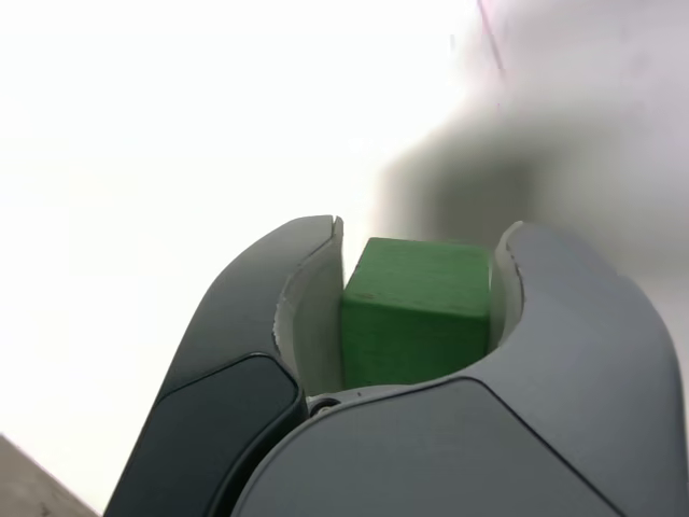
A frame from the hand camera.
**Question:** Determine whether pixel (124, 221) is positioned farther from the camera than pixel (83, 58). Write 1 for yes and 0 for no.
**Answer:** 1

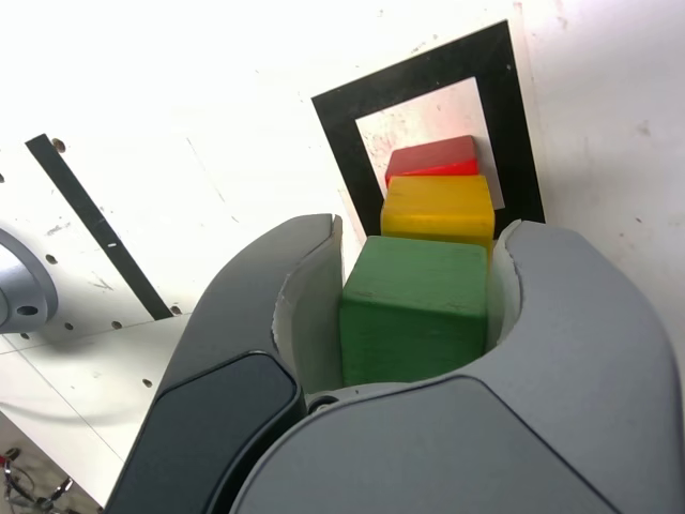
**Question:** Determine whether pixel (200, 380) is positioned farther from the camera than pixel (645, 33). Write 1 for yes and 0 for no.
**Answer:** 0

